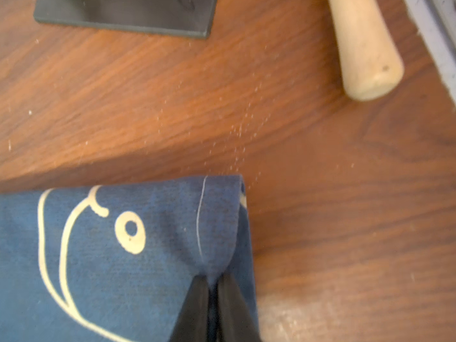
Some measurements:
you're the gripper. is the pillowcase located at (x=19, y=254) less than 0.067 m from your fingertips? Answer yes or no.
no

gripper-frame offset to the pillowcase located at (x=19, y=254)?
0.120 m left; 0.022 m down; 0.036 m forward

